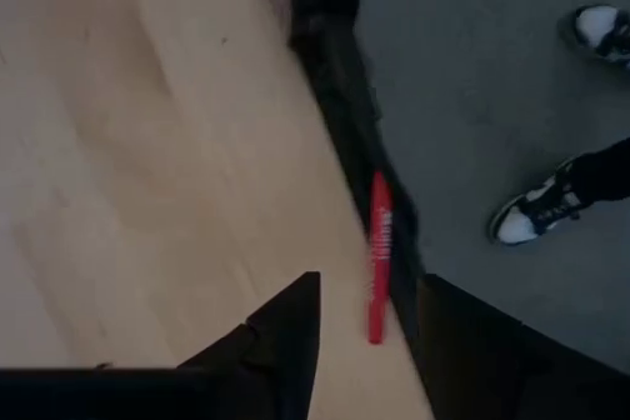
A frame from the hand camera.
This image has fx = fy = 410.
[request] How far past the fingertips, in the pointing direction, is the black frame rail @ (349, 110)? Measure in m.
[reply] About 0.097 metres.
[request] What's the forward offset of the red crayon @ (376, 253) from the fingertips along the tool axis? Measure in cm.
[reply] Still 8.3 centimetres.
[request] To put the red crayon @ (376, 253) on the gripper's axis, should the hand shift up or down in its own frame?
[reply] Shift down.
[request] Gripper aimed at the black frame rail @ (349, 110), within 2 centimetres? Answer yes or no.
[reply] no
